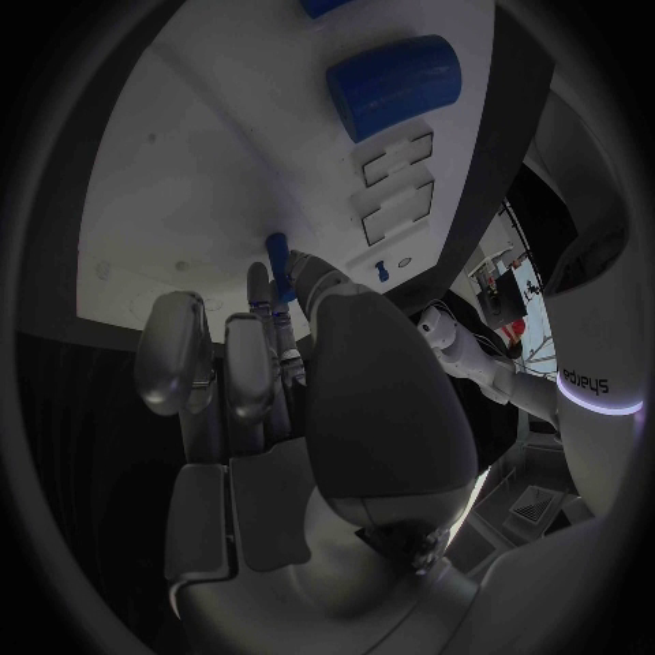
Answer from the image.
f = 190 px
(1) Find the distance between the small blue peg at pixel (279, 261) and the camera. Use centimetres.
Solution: The camera is 12.6 centimetres from the small blue peg at pixel (279, 261).
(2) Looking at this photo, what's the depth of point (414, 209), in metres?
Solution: Its depth is about 0.139 metres.
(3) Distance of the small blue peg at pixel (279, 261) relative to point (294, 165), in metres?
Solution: About 0.053 metres.
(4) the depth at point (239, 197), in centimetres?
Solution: 9.0 centimetres, roughly.
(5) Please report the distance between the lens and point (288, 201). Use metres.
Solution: Roughly 0.109 metres from the viewpoint.
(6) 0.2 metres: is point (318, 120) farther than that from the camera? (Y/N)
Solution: N
